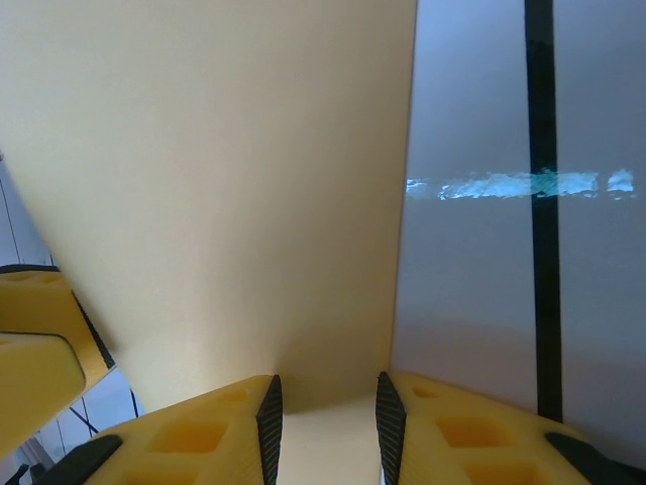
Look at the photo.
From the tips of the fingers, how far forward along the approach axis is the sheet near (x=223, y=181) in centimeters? 5cm
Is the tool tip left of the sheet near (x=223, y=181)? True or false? false
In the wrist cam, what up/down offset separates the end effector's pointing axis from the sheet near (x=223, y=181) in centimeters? 4cm up
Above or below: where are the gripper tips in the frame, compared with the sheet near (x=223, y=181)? below
